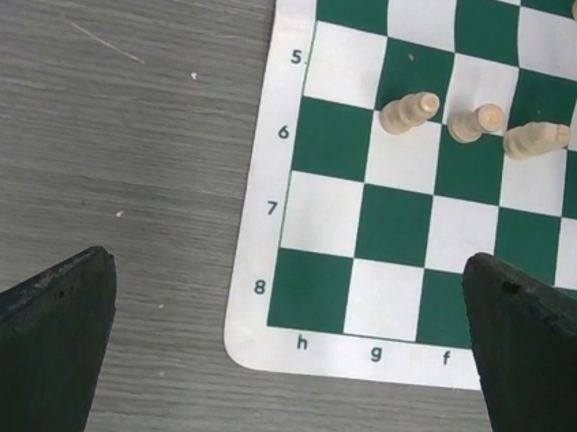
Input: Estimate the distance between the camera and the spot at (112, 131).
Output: about 26.6 centimeters
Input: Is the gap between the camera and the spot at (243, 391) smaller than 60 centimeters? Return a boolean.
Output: true
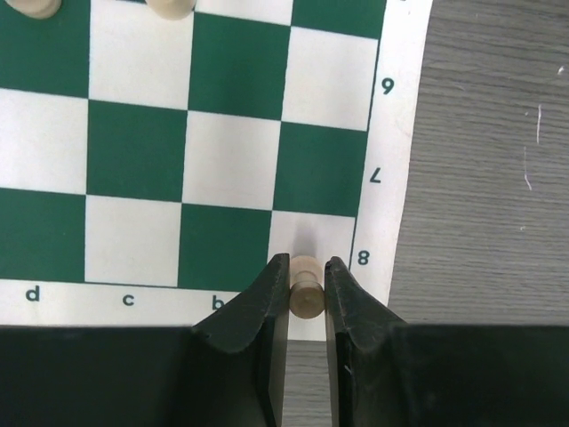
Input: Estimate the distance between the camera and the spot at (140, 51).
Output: about 15.0 centimeters
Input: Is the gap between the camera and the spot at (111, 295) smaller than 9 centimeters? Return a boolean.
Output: false
